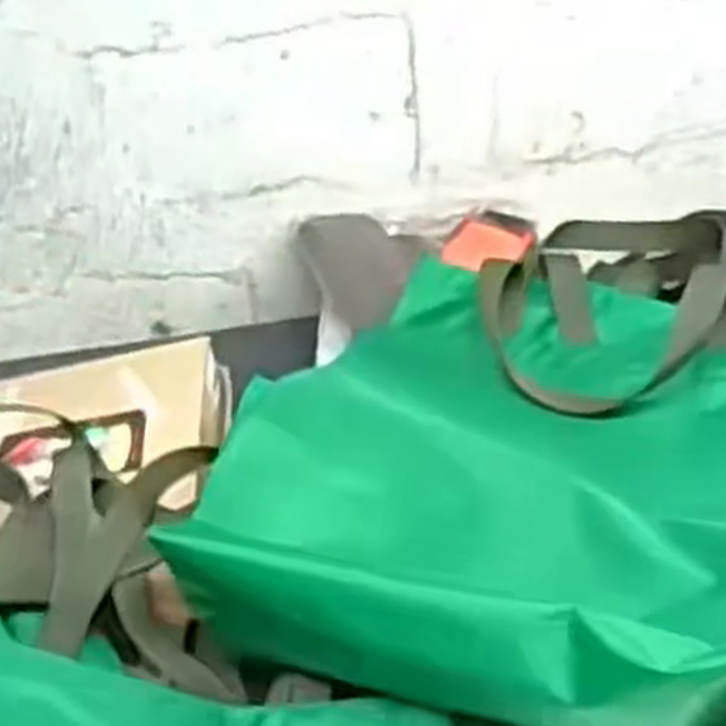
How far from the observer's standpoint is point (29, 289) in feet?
3.941

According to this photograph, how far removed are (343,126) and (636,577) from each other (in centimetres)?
65.7

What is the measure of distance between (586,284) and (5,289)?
60.9 centimetres

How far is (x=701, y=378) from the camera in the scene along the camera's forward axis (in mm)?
807

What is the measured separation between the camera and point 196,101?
44.95 inches

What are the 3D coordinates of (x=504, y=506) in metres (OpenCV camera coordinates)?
(0.086, 0.087, 0.698)

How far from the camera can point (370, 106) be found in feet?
3.814

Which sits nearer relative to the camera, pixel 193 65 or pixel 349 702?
pixel 349 702

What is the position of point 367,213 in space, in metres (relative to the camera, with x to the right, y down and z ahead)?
(0.004, -0.148, 1.202)

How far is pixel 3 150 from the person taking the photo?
44.64 inches

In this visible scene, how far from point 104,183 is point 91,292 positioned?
0.117 metres

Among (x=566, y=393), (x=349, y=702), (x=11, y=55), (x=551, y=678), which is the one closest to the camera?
(x=551, y=678)

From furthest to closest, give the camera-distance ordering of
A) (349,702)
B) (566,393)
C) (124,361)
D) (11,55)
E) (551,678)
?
1. (11,55)
2. (124,361)
3. (566,393)
4. (349,702)
5. (551,678)

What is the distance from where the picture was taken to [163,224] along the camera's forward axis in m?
1.186

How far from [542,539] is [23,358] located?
0.719 m

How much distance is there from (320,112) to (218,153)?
0.352 feet

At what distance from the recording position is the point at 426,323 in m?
0.915

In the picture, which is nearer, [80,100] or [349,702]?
[349,702]

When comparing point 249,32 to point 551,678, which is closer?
point 551,678

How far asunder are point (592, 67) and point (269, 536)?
681mm

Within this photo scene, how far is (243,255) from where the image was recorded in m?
1.197

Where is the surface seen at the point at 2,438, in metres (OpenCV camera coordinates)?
(-0.288, 0.061, 0.915)

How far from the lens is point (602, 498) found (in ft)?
2.299
